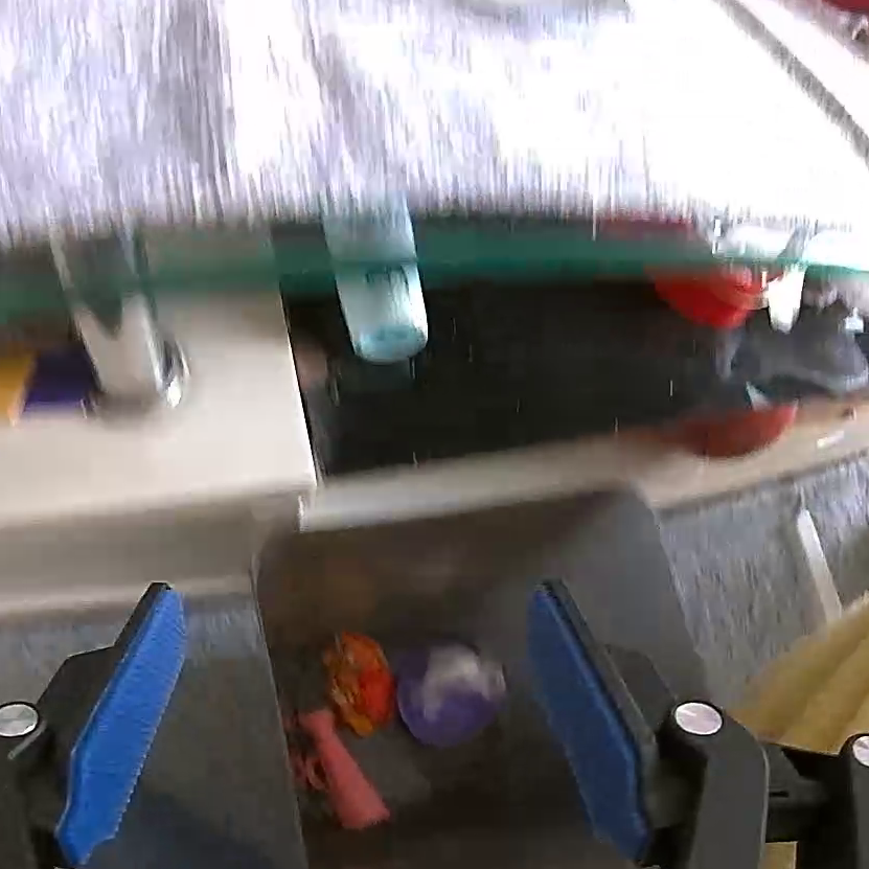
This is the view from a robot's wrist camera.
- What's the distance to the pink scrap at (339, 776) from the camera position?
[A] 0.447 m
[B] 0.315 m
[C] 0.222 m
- [C]
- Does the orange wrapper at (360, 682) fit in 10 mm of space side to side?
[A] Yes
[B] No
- [B]
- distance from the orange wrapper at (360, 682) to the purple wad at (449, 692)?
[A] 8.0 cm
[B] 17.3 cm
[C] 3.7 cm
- [C]
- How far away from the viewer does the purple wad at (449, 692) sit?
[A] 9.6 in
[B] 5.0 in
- [A]
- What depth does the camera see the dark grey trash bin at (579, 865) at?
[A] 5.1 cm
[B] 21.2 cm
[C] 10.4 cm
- [B]
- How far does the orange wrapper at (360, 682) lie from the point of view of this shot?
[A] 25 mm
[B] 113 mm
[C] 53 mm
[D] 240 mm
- [D]
